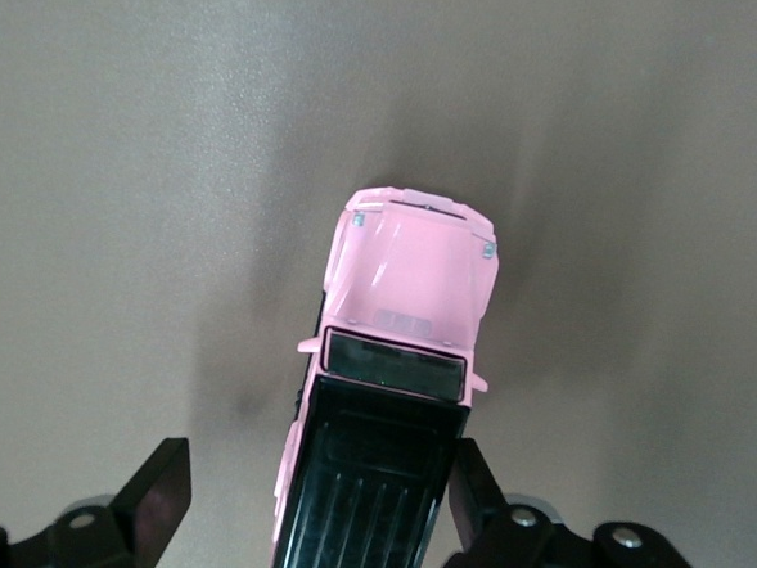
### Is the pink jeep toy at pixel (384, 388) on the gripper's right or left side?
Right

